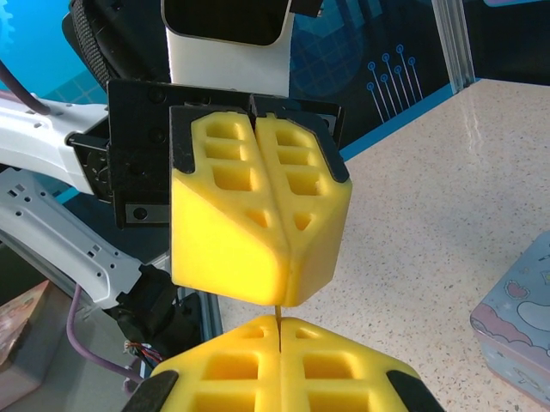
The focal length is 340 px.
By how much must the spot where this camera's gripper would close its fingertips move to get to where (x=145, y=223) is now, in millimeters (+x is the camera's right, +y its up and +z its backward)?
(-61, 28, -60)

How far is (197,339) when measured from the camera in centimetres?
51.1

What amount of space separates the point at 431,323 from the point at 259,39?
359mm

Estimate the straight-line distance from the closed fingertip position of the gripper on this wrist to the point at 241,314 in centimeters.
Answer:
45.2

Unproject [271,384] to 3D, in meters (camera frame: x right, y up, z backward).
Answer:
(-0.001, -0.031, -0.059)

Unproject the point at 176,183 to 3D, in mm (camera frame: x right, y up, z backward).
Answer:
(-25, 7, -84)

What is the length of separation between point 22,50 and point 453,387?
80.2 cm

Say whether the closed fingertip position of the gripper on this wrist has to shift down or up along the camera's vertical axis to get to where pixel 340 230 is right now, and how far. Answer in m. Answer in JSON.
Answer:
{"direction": "up", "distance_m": 0.029}

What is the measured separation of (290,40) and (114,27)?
0.338ft

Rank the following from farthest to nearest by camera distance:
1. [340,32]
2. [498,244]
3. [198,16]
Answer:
[340,32] > [498,244] > [198,16]

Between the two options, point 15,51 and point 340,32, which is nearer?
point 15,51

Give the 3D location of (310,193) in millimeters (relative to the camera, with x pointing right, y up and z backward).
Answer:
(10, 5, -100)

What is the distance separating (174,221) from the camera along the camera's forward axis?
8.8cm

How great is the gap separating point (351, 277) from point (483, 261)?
16.5 cm

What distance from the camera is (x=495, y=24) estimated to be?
0.660m

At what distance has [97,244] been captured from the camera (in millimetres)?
418

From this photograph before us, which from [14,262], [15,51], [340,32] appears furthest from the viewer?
[14,262]

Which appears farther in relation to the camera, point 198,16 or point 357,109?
point 357,109

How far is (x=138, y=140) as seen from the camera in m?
0.129

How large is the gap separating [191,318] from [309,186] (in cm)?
52.0

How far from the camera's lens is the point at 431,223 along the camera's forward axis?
1.582ft

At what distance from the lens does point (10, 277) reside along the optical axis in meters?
0.778

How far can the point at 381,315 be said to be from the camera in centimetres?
40.8

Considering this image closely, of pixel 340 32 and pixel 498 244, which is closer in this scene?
pixel 498 244

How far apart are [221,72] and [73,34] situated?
0.386 feet

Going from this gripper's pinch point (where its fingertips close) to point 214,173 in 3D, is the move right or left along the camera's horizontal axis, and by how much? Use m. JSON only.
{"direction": "left", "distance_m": 0.018}

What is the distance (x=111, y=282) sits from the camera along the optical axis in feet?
1.362
